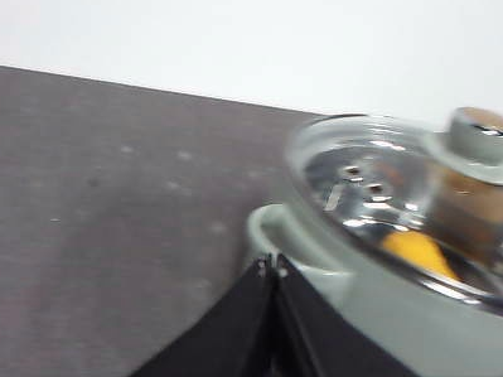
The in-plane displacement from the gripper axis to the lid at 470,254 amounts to 15.2 cm right and 15.2 cm down.
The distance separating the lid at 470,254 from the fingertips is 34.6 cm.
